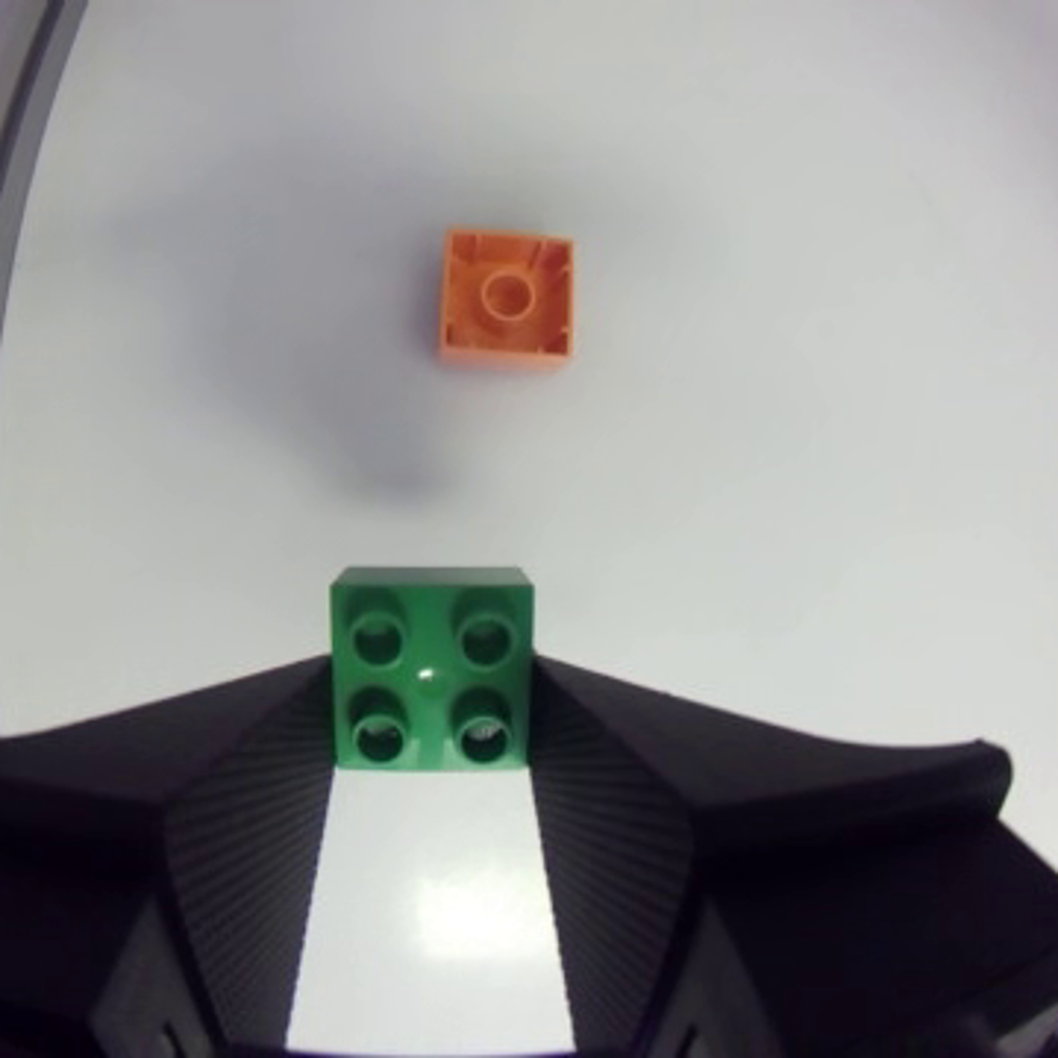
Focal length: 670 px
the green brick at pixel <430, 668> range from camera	97 mm
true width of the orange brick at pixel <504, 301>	32 mm
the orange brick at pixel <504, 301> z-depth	158 mm
